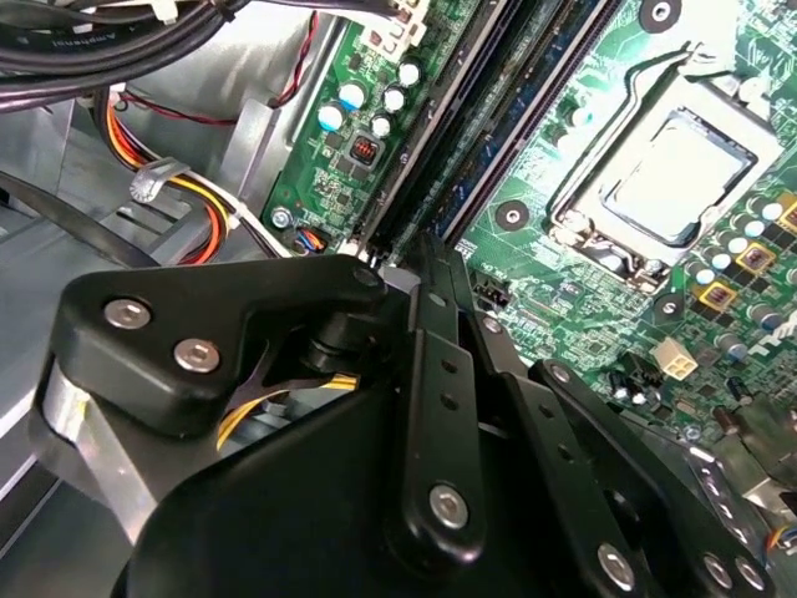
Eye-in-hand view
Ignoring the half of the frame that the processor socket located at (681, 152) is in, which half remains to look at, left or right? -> Left
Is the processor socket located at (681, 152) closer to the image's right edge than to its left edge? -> Yes
